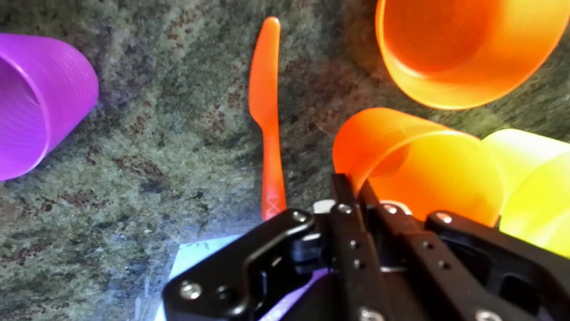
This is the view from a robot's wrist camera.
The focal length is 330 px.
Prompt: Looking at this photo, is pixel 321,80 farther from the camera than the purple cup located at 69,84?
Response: Yes

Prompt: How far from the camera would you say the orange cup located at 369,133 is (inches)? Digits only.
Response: 7.0

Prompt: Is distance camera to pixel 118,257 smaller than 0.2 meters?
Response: No

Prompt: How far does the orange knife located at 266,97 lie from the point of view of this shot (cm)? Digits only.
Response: 25.2

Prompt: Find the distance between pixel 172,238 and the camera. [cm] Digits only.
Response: 30.6

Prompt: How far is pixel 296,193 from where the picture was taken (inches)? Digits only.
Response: 11.6

